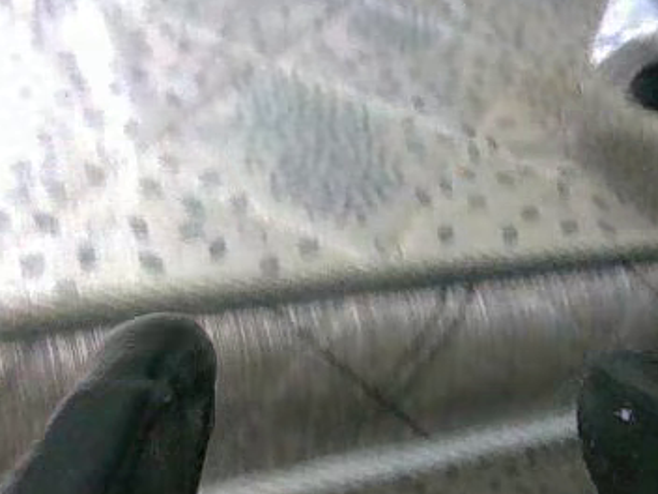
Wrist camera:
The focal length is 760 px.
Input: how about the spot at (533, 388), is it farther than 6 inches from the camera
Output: yep
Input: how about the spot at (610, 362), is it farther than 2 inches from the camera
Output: yep
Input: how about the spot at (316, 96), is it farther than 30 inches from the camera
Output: nope
